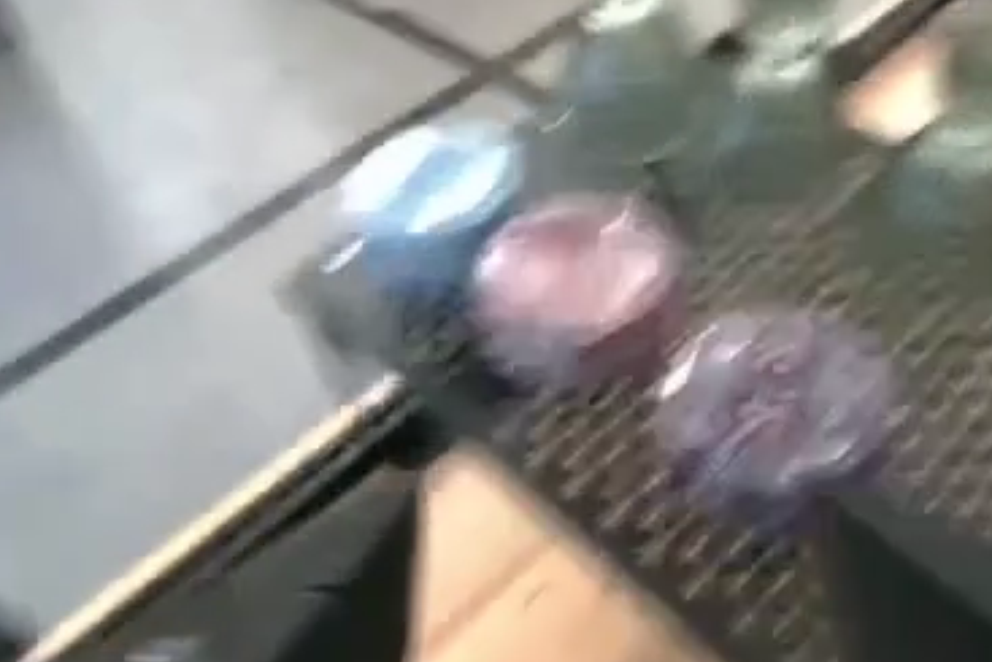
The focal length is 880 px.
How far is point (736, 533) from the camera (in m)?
0.25
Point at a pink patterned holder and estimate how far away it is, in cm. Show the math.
Position in the image: (579, 293)
Edges: (474, 289), (682, 289)
Span in pixels = 682 - 474 = 208 px
Physical span ≈ 6.5 cm
Distance from the camera = focal length · physical span / span in pixels = 880 · 6.5 / 208 = 27.5 cm
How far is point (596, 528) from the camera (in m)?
0.26
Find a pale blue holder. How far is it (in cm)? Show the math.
Position in the image: (436, 185)
Edges: (348, 217), (515, 206)
Span in pixels = √((515 - 348)² + (217 - 206)²) = 167 px
Physical span ≈ 5.9 cm
Distance from the camera = focal length · physical span / span in pixels = 880 · 5.9 / 167 = 31.1 cm
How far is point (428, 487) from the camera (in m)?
0.44
